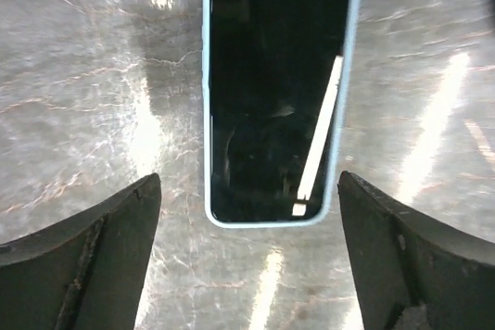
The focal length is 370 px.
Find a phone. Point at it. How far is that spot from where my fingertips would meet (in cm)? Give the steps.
Where the fingertips would meet: pixel (249, 180), depth ≈ 14.9 cm
Phone: pixel (281, 87), depth ≈ 19.0 cm
Ahead = object depth - fingertip depth = 19.0 - 14.9 = 4.1 cm
Right of the fingertips ≈ 1.6 cm
Down from the fingertips ≈ -4.3 cm
Distance = √(ahead² + right² + down²) = √(4.1² + 1.6² + (-4.3)²) = 6.2 cm
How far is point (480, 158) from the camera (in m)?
0.239
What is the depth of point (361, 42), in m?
0.198
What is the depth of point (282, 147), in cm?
20.4
